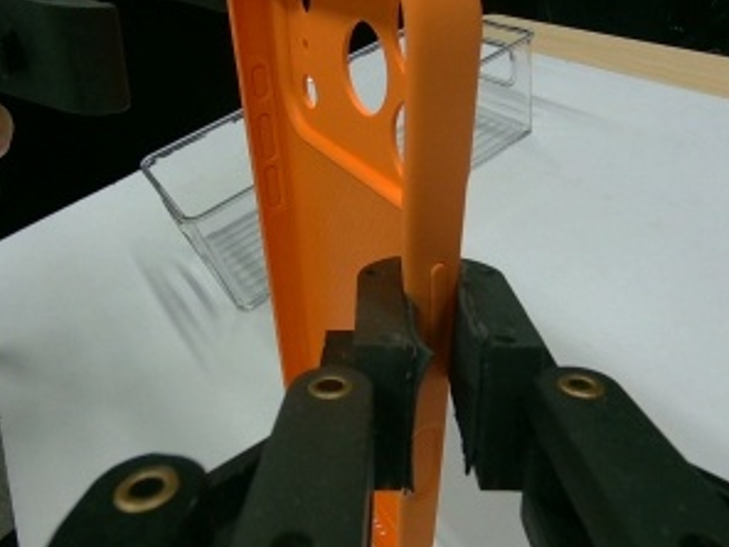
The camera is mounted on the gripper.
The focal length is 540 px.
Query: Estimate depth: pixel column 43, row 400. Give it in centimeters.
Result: 31.4 cm.
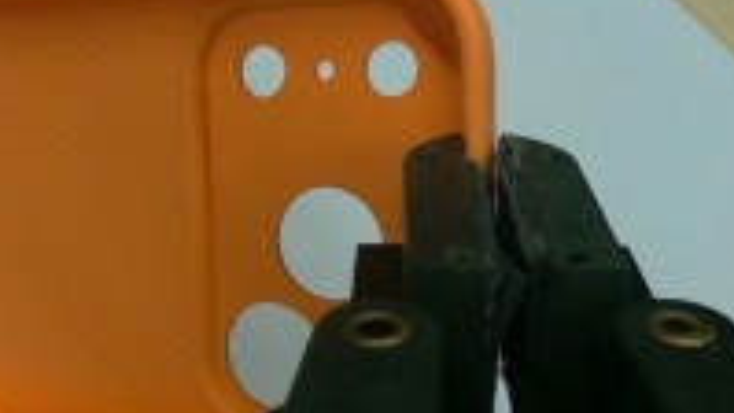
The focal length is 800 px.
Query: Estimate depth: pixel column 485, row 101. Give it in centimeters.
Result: 9.0 cm.
